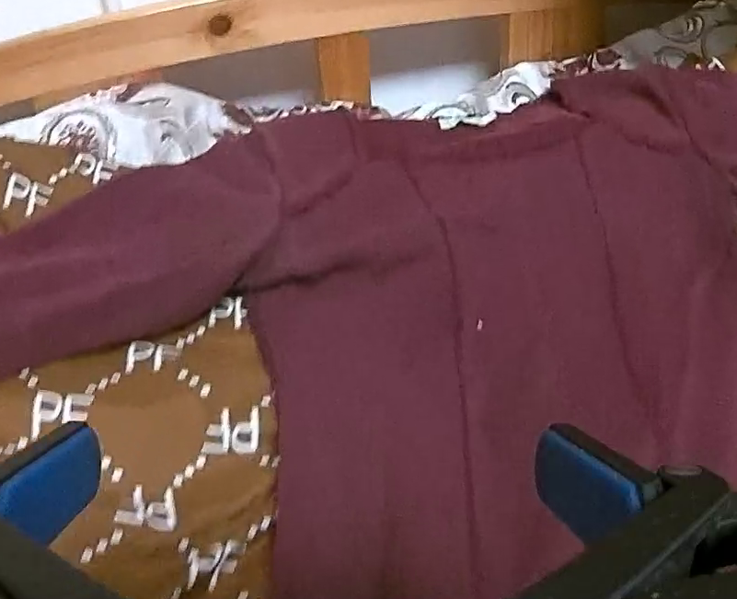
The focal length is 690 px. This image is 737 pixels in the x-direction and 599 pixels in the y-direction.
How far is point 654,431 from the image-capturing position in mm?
372

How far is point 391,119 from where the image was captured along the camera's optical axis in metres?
0.594

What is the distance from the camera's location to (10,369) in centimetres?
35.5

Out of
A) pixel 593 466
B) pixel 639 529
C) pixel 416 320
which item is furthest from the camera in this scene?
pixel 416 320

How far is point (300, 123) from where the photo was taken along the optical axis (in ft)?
1.882

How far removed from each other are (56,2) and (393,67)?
333mm

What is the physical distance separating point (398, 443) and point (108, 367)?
17.7 cm

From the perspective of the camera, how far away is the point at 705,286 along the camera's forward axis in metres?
0.436

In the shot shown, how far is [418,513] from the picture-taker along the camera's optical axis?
34.2 centimetres

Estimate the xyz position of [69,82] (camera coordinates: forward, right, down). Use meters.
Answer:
(0.537, -0.262, -0.190)

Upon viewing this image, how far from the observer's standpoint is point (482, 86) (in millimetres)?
632

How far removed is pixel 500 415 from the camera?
0.385 m

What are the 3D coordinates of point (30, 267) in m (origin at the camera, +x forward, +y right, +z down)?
(0.391, -0.211, -0.019)

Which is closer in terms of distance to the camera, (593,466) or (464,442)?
(593,466)

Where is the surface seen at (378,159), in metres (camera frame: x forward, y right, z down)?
(0.539, 0.009, -0.112)

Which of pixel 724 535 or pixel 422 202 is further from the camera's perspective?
pixel 422 202

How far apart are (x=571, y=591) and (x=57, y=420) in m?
0.343

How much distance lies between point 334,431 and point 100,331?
0.153m

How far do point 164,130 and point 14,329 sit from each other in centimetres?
24.6

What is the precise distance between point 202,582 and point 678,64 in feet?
1.908

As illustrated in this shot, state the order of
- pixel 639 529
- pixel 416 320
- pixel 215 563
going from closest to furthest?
pixel 639 529 < pixel 215 563 < pixel 416 320

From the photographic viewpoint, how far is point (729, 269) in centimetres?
44.4
